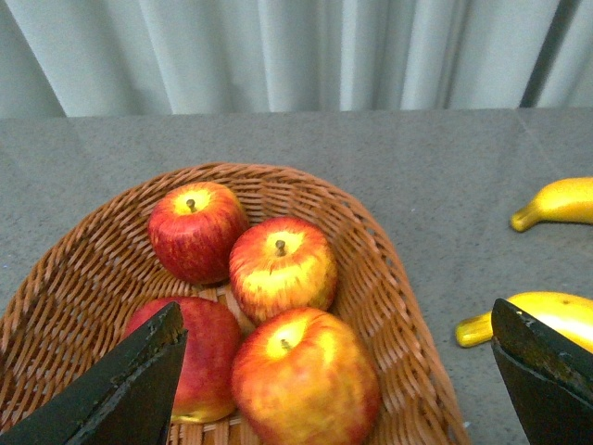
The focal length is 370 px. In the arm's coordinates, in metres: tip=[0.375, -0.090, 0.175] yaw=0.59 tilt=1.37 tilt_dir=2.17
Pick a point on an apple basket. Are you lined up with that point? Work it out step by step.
Apple basket: at (69, 312)
Going straight down, the gripper lands at: (325, 419)
Offset right in the image ≈ -0.165 m
Offset up in the image ≈ 0.083 m
Image right, in the arm's axes = (cos(yaw), sin(yaw)) = (cos(0.59), sin(0.59)) = (0.831, 0.556)
Image up, in the arm's axes = (-sin(yaw), cos(yaw)) = (-0.556, 0.831)
Move = offset right × image right + offset up × image up = -0.165 × (0.831, 0.556) + 0.083 × (-0.556, 0.831) = (-0.183, -0.023) m
New position = tip + move = (0.375, -0.090) + (-0.183, -0.023) = (0.192, -0.113) m
Length of the move = √((-0.183)² + (-0.023)²) = 0.184 m
Lined up (within 0.02 m)? 0.184 ≥ 0.02, so no
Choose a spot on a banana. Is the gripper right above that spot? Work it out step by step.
Banana: at (565, 201)
Going straight down, the gripper lands at: (325, 419)
Offset right in the image ≈ 0.221 m
Offset up in the image ≈ 0.193 m
Image right, in the arm's axes = (cos(yaw), sin(yaw)) = (cos(0.59), sin(0.59)) = (0.831, 0.556)
Image up, in the arm's axes = (-sin(yaw), cos(yaw)) = (-0.556, 0.831)
Move = offset right × image right + offset up × image up = 0.221 × (0.831, 0.556) + 0.193 × (-0.556, 0.831) = (0.076, 0.283) m
New position = tip + move = (0.375, -0.090) + (0.076, 0.283) = (0.451, 0.193) m
Length of the move = √(0.076² + 0.283²) = 0.293 m
Lined up (within 0.02 m)? 0.293 ≥ 0.02, so no
